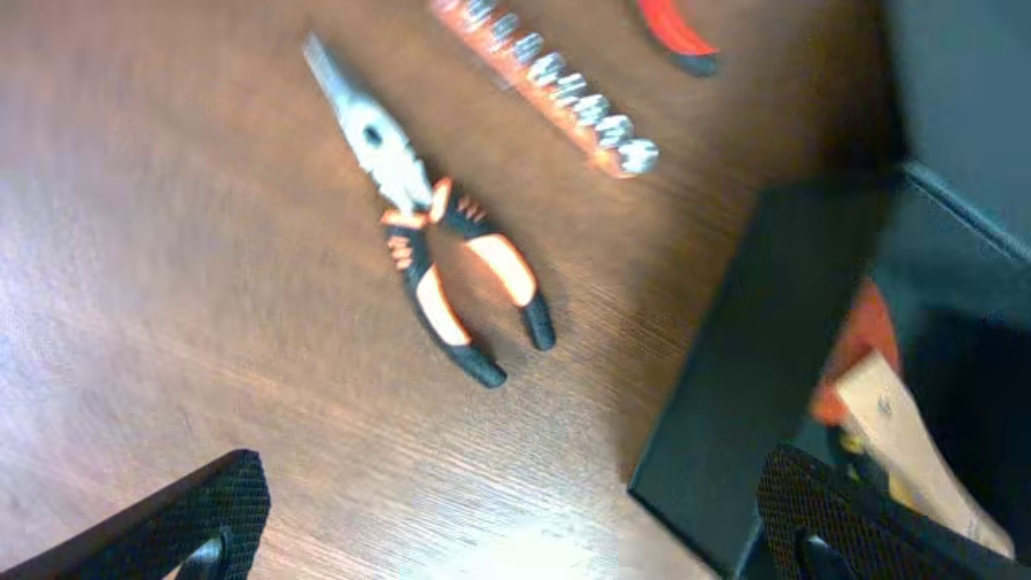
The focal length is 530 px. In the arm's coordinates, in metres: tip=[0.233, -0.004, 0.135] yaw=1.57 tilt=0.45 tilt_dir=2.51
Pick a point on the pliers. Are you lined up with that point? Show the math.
Pliers: at (416, 248)
Spot straight below the gripper: (425, 334)
Gap right in the picture ~ -0.005 m
Gap up in the picture ~ 0.039 m
Picture right, in the arm's axes = (cos(yaw), sin(yaw)) = (cos(1.57), sin(1.57)) = (0.001, 1.000)
Picture up, in the arm's axes = (-sin(yaw), cos(yaw)) = (-1.000, 0.001)
Move = gap right * picture right + gap up * picture up = -0.005 * (0.001, 1.000) + 0.039 * (-1.000, 0.001) = (-0.039, -0.005) m
Target = tip + move = (0.233, -0.004) + (-0.039, -0.005) = (0.194, -0.009) m
Length of the move = sqrt((-0.039)**2 + (-0.005)**2) = 0.039 m
Lined up (within 0.02 m)? 0.039 >= 0.02, so no
